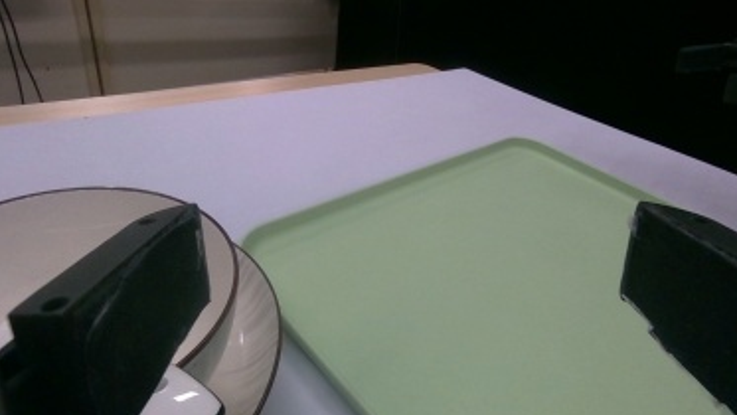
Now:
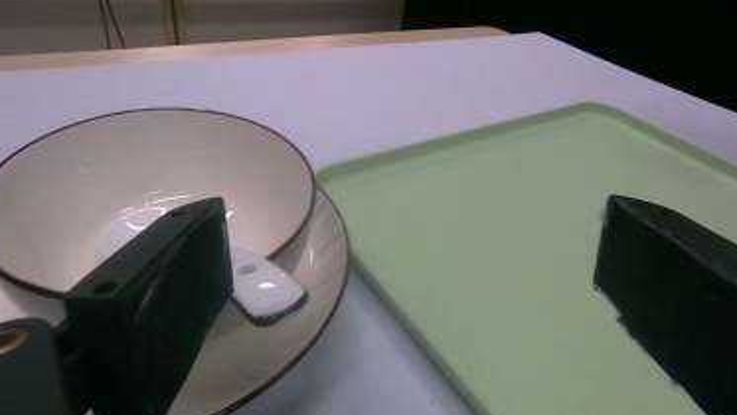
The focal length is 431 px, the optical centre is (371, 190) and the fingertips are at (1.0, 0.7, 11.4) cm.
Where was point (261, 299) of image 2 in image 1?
[179, 412]
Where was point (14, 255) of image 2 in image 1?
out of view
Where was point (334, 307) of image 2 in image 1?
[267, 390]
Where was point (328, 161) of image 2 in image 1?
[258, 221]
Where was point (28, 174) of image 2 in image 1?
out of view
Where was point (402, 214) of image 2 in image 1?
[335, 271]
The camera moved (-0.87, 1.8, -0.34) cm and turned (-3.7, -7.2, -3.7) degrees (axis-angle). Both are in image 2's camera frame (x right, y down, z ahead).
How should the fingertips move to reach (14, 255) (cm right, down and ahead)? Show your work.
Same point in image 1: out of view, so can't triangulate
Depth ≈ 14.1 cm
Right of the camera = (x - centre x) × depth / focal length = (14 - 371) × 14.1 / 431 = -11.7 cm
Down from the camera = (y - centre y) × depth / focal length = (255 - 190) × 14.1 / 431 = 2.1 cm
Offset = (right, down, depth) - fingertips = (-11.7, 2.1, 14.1) - (1.0, 0.7, 11.4) = (-12.7, 1.4, 2.7) cm
If I closed now, would that point be between the fingertips? no
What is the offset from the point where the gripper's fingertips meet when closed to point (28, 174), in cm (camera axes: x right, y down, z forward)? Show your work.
Same point in image 1: out of view, so can't triangulate
Depth ≈ 16.3 cm
Right of the camera ≈ -13.2 cm
Down from the camera ≈ -0.6 cm
Offset = (right, down, depth) - fingertips = (-13.2, -0.6, 16.3) - (1.0, 0.7, 11.4) = (-14.2, -1.3, 4.9) cm
If I closed now, would that point be between the fingertips? no
